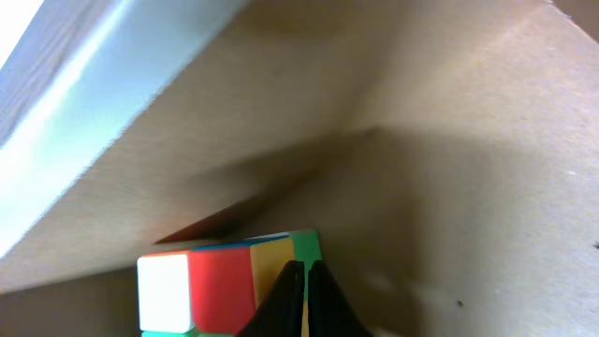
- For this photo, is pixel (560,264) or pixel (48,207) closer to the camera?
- Pixel (48,207).
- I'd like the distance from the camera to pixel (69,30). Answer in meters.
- 0.243 metres.
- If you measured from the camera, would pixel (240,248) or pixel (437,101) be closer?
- Pixel (240,248).
